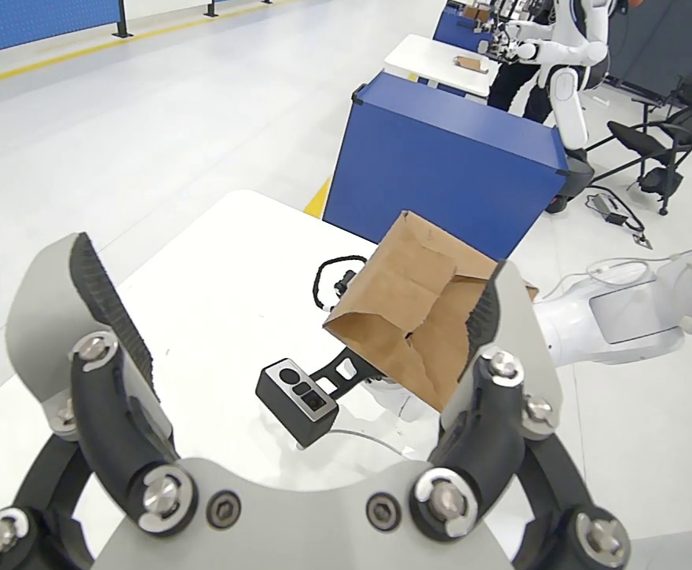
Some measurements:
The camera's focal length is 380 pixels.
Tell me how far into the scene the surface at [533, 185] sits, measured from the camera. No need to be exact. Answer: 1.1 m
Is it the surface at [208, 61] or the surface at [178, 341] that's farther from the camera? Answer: the surface at [208, 61]
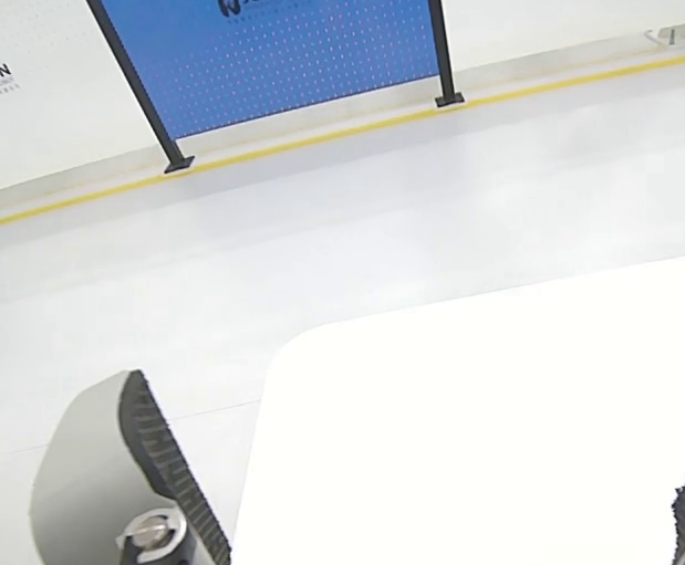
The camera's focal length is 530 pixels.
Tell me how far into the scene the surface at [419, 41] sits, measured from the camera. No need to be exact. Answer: 2.7 m
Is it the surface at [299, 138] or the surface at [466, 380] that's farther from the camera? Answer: the surface at [299, 138]
